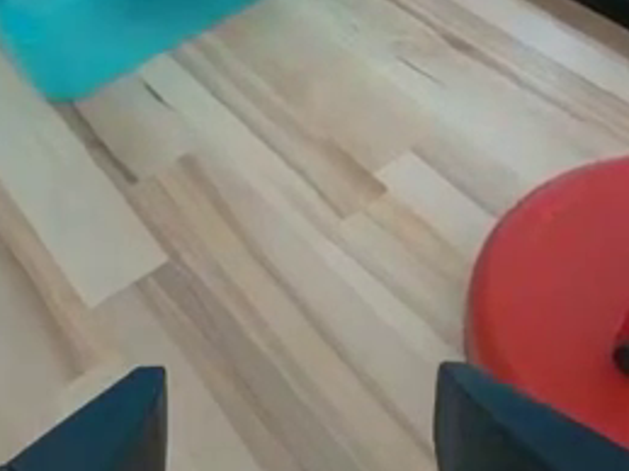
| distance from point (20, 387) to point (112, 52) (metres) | 0.19 |
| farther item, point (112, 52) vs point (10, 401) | point (112, 52) |
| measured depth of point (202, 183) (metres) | 0.37 |
